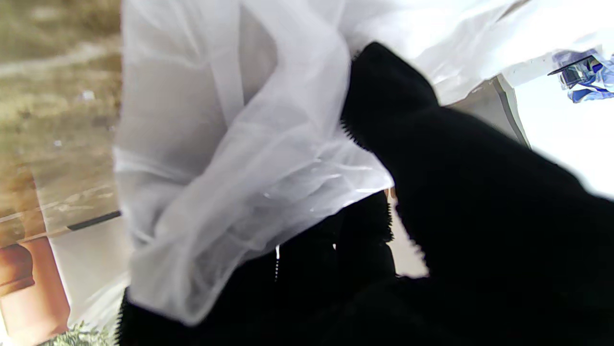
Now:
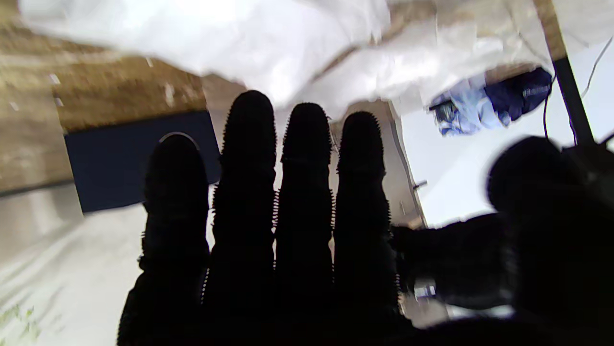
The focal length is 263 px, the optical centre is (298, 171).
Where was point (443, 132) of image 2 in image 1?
[576, 97]
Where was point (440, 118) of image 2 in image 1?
[569, 80]
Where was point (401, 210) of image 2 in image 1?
hidden
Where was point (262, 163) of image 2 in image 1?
moved
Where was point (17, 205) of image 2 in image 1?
[119, 229]
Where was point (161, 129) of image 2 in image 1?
hidden
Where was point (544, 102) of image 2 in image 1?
out of view
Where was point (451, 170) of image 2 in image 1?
[593, 147]
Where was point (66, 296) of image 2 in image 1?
hidden
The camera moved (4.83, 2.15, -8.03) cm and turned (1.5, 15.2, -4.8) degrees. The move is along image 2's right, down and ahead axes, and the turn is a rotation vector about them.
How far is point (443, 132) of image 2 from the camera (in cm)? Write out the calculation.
In image 1: (576, 97)
Lens distortion: too large to triangulate
Depth ≈ 125.8 cm
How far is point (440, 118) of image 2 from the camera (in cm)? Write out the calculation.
In image 1: (569, 80)
Lens distortion: too large to triangulate
Depth ≈ 123.4 cm
